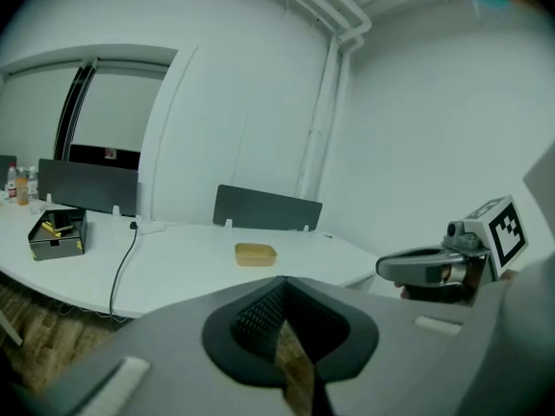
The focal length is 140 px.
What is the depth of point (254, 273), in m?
0.496
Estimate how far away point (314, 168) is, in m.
1.193
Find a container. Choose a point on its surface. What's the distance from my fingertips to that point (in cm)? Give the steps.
Where the fingertips would meet: pixel (294, 272), depth: about 11.0 cm
Container: pixel (267, 257), depth: about 55.3 cm
Ahead = object depth - fingertip depth = 55.3 - 11.0 = 44.3 cm
Right of the fingertips: about -7.2 cm
Down from the fingertips: about 15.5 cm
Total distance = sqrt(ahead^2 + right^2 + down^2) = sqrt(44.3^2 + (-7.2)^2 + 15.5^2) = 47.5 cm
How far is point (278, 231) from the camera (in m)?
1.025
